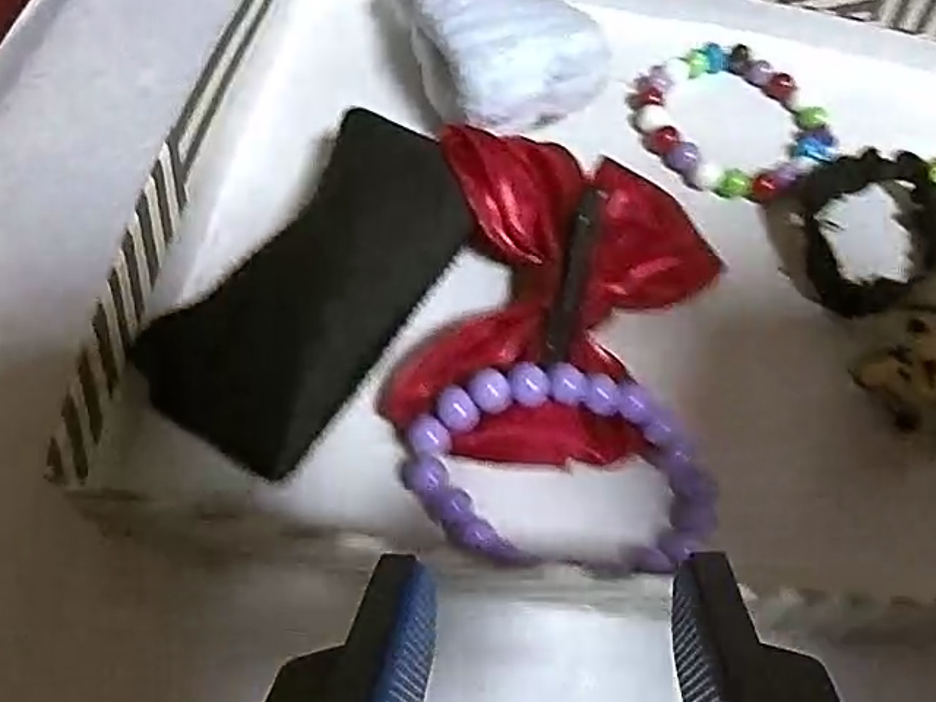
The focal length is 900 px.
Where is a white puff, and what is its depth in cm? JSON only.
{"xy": [496, 38], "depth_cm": 24.8}
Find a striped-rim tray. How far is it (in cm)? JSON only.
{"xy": [204, 127], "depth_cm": 24.6}
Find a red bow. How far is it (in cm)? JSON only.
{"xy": [543, 261], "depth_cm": 24.4}
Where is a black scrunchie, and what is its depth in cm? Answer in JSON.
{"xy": [878, 231], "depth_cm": 28.3}
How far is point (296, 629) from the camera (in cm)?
20.2
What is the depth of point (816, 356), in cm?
25.6
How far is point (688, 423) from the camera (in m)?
0.240
